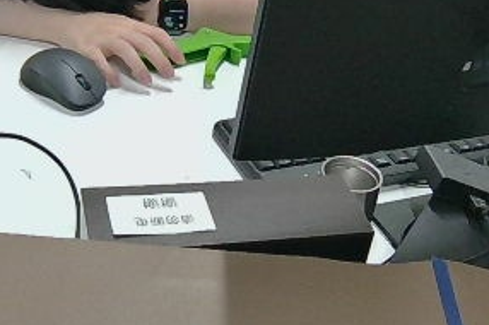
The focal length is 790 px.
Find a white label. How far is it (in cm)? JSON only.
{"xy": [159, 212], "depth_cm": 62.0}
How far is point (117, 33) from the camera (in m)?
0.921
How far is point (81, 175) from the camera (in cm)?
76.0
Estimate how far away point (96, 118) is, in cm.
84.6
